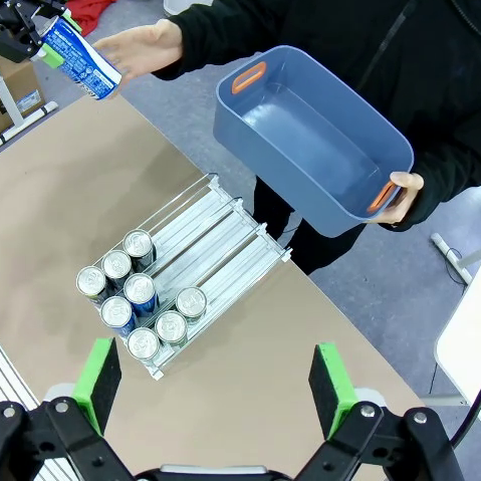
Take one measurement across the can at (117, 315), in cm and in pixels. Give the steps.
Real size: about 5.0 cm
Endpoints: (108, 326), (129, 304)
Apparent size = sqrt((129 - 108)^2 + (326 - 304)^2) = 30 px
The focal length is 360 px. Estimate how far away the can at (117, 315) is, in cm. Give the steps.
Depth = focal length * real size / apparent size = 360 * 5.0 / 30 = 60.0 cm
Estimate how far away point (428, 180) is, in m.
0.491
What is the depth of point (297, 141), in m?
0.585
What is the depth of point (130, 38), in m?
0.483
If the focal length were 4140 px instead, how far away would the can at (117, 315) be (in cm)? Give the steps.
Depth = focal length * real size / apparent size = 4140 * 5.0 / 30 = 690.0 cm
